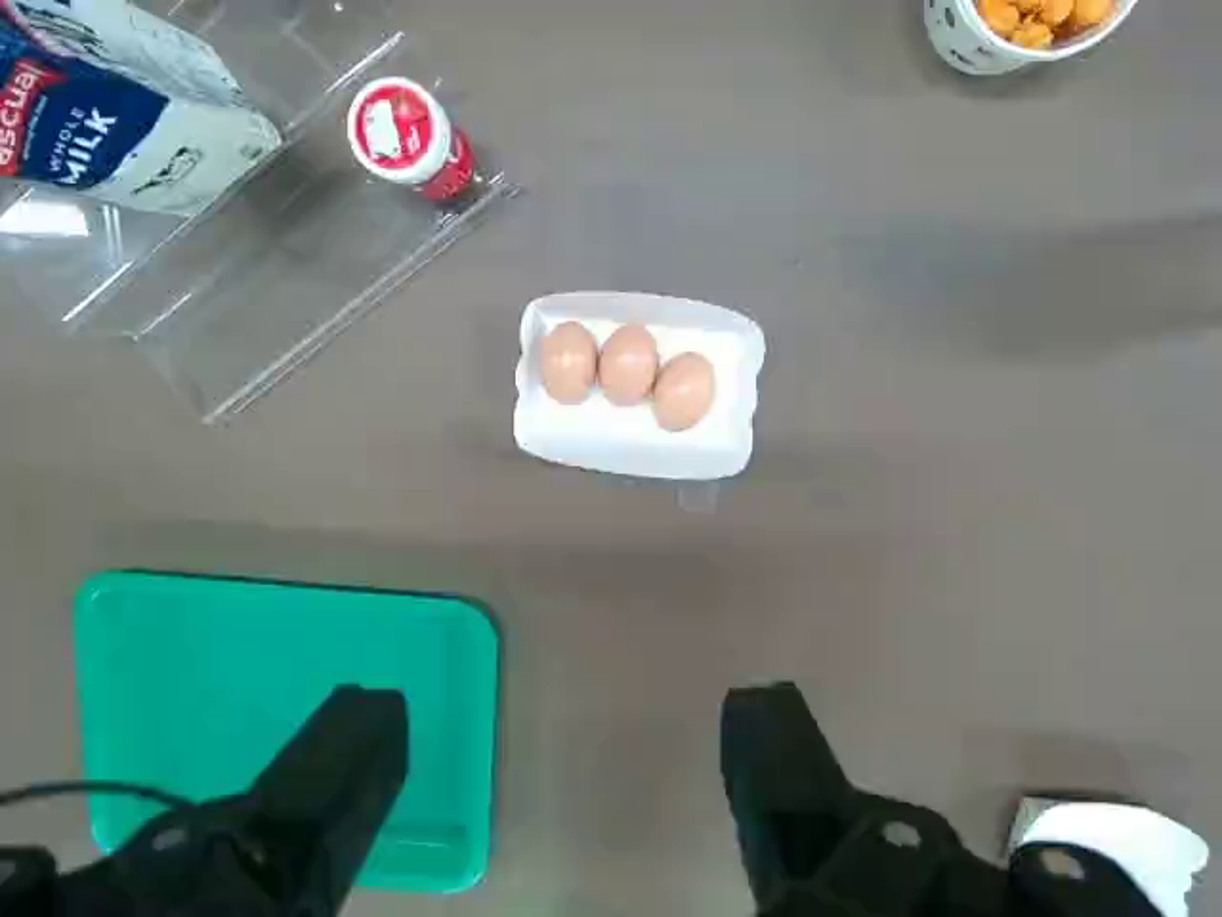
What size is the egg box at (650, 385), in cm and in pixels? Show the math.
Actual size: about 17.2 cm
Edges: (518, 368), (755, 400)
Size in the image = sqrt((755 - 518)^2 + (400 - 368)^2) = 239 px
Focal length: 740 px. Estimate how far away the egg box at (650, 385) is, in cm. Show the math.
Depth = focal length * actual size / size in the image = 740 * 17.2 / 239 = 53.3 cm
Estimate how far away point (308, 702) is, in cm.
60.8
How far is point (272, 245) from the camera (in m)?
0.536
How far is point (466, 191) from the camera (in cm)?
52.6
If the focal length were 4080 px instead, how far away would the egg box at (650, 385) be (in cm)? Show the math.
Depth = focal length * actual size / size in the image = 4080 * 17.2 / 239 = 293.6 cm
